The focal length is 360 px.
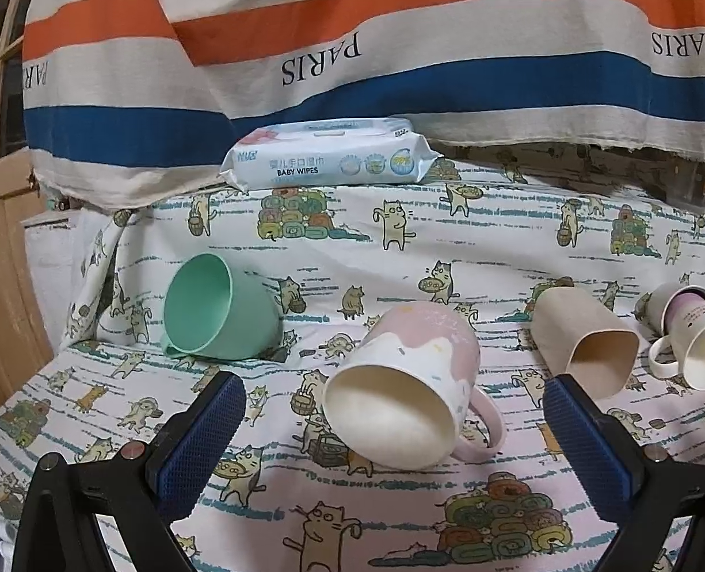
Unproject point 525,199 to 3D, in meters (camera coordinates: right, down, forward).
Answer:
(0.181, -0.091, 0.333)

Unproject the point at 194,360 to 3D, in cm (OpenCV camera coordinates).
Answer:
(-15.8, 7.4, 32.4)

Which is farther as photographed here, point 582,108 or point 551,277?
point 551,277

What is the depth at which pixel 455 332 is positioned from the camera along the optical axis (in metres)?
0.21

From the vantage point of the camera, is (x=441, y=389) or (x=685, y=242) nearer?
(x=441, y=389)

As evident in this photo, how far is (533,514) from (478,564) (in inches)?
1.86

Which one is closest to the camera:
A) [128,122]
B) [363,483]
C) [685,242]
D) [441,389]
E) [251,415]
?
[441,389]

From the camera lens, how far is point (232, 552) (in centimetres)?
14.0

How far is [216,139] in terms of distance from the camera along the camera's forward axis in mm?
369

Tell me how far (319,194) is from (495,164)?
249 mm

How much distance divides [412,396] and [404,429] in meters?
0.02

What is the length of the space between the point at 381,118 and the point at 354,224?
0.472ft

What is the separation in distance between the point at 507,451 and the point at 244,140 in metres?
0.37

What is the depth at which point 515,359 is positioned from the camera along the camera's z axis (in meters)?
0.31

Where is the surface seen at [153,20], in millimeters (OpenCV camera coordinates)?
(-221, -272, 249)

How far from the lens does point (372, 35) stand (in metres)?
0.34

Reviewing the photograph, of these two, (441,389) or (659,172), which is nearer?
(441,389)

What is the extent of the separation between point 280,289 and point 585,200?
354mm

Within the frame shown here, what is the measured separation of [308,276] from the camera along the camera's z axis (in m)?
0.36

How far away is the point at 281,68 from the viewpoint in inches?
14.33

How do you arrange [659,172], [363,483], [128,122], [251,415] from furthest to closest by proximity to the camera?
[659,172]
[128,122]
[251,415]
[363,483]

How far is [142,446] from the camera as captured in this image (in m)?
0.07

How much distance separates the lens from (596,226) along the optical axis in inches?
13.05
